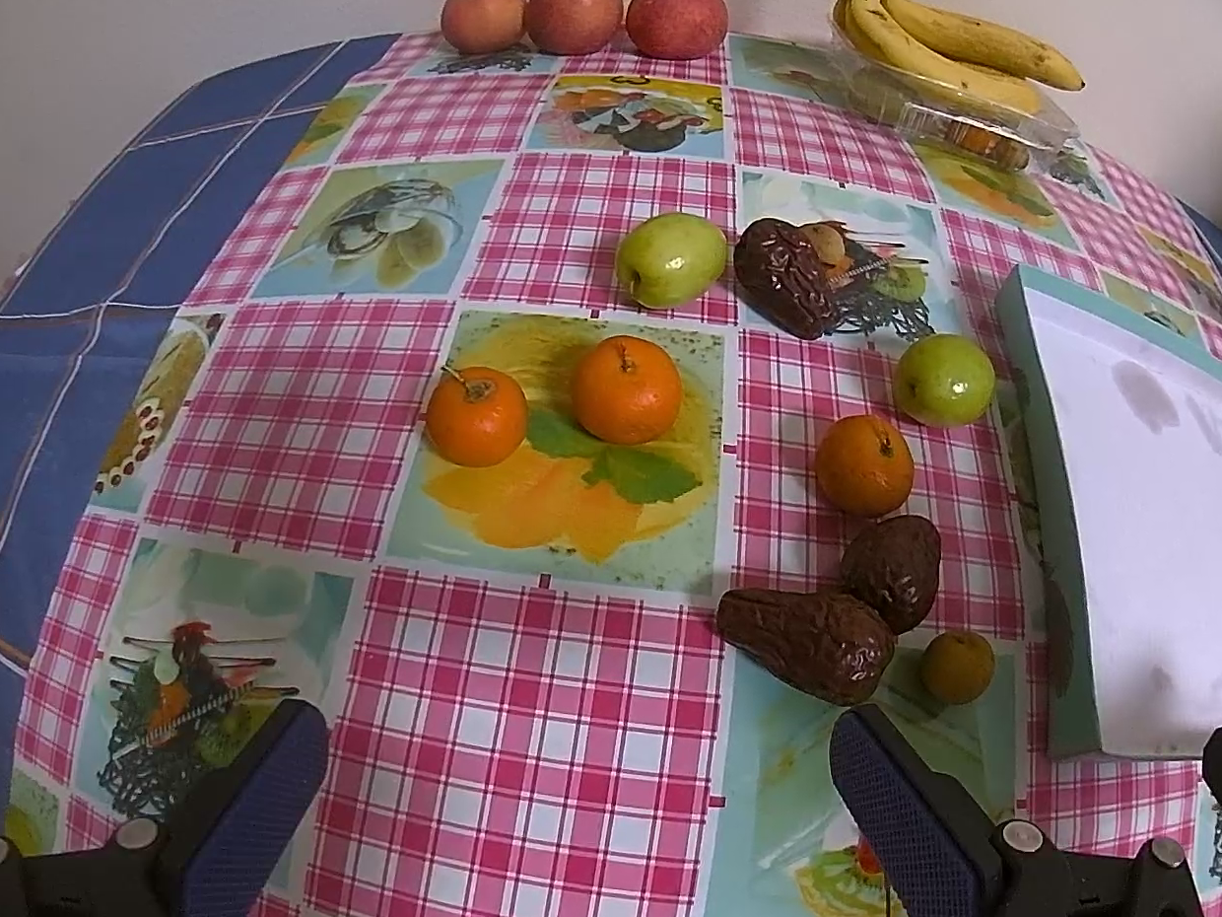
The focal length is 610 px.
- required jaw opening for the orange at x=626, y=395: 4 centimeters
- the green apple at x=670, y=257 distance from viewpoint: 22 centimeters
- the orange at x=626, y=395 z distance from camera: 20 centimeters
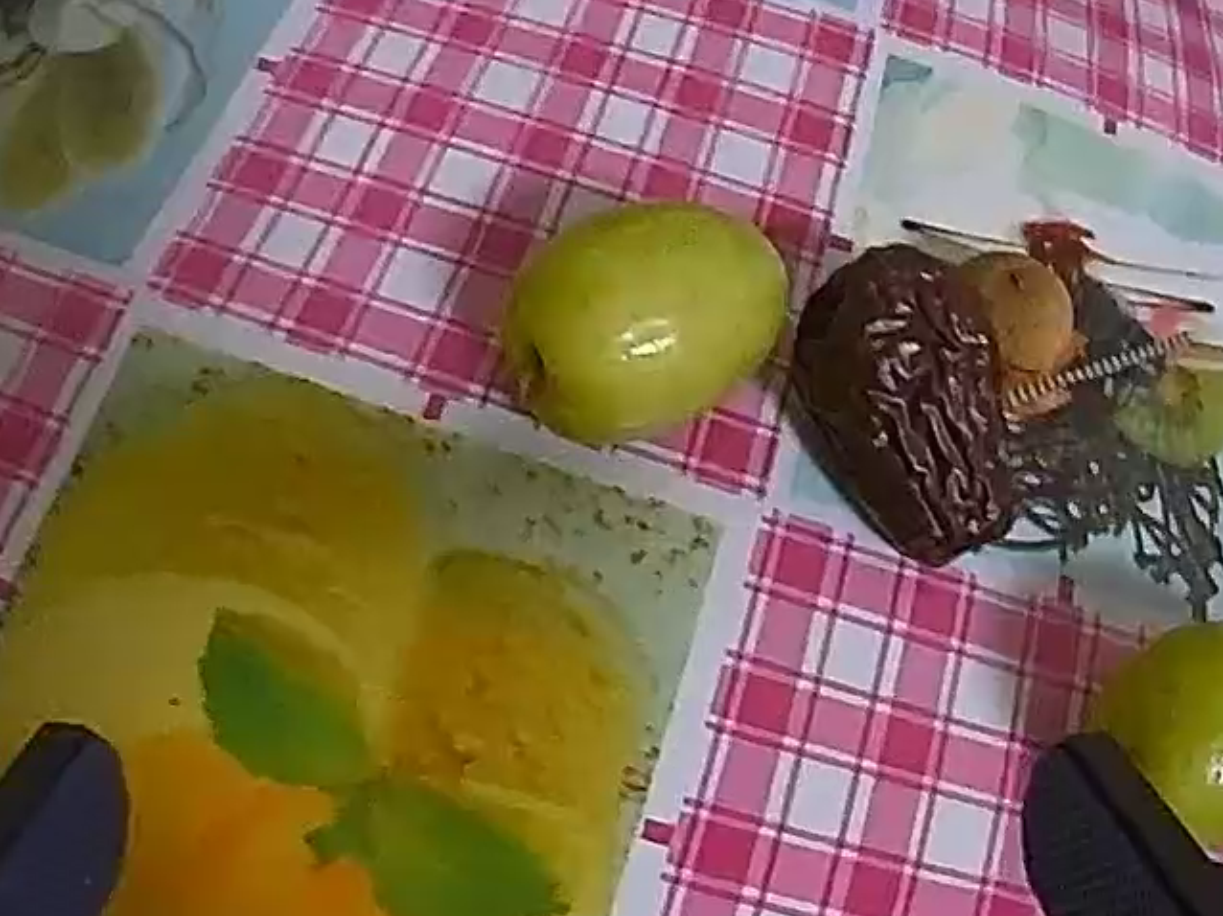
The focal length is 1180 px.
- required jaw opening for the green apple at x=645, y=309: 5 centimeters
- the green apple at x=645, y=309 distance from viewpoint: 19 centimeters
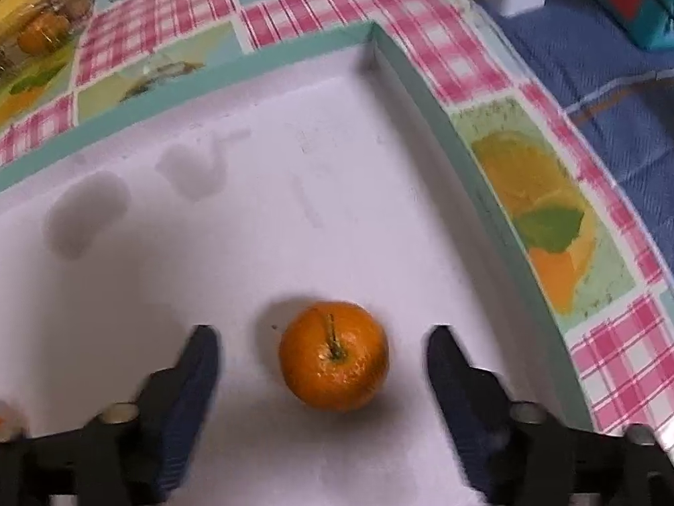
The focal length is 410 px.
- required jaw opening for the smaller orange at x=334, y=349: 3 centimeters
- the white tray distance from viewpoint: 18 centimeters
